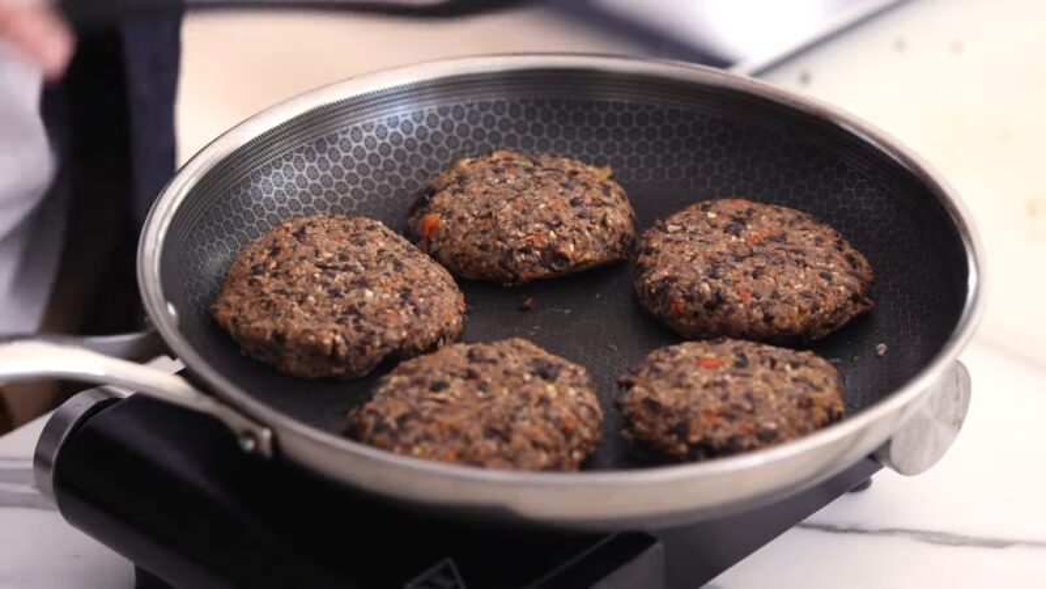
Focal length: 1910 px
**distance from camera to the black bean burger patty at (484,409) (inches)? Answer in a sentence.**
The depth of the black bean burger patty at (484,409) is 26.9 in.

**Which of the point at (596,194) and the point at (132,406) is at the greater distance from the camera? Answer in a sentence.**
Comparing the point at (596,194) with the point at (132,406), the object at greater depth is the point at (596,194).

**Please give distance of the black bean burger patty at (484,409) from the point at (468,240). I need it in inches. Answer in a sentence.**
The estimated distance from the point at (468,240) to the black bean burger patty at (484,409) is 5.5 in.

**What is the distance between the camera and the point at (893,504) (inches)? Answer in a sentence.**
Looking through the camera, the point at (893,504) is about 31.2 in away.

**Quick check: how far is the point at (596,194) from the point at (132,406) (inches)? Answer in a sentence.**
The real-world distance between the point at (596,194) and the point at (132,406) is approximately 8.9 in.

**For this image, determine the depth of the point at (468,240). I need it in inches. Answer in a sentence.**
The point at (468,240) lies at roughly 31.7 in from the camera.

